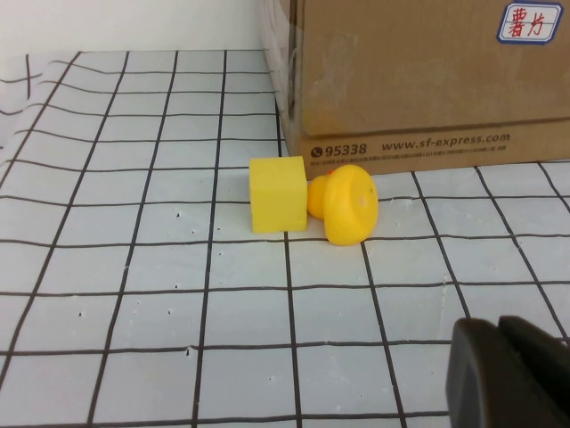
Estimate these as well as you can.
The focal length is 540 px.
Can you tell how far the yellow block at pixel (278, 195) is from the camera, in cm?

32.9 cm

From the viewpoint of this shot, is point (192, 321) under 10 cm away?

nope

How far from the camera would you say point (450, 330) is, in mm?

290 mm

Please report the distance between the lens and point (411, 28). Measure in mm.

315 mm

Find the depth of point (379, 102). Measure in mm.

348 mm

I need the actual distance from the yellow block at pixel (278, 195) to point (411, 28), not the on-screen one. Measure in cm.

12.5 cm

